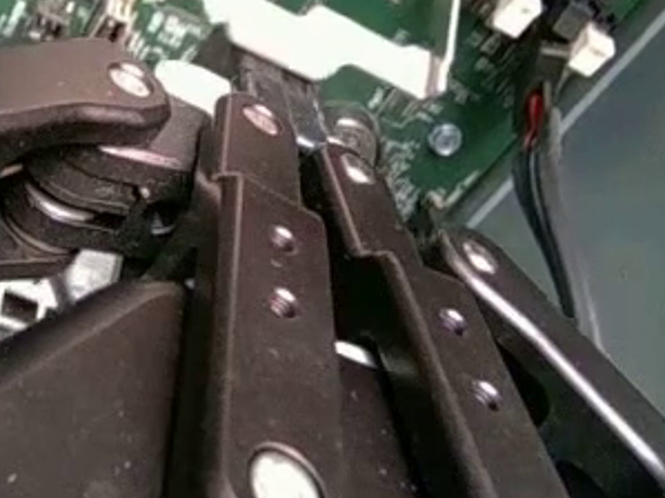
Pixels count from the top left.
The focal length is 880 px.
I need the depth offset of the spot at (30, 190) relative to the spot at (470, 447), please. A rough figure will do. The camera's distance to the spot at (30, 190) is greater than its distance to the spot at (470, 447) by 0.02 m.
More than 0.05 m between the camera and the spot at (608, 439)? yes
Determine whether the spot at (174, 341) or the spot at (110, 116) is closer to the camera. When the spot at (174, 341) and the spot at (110, 116) are compared by distance to the camera, the closer is the spot at (174, 341).
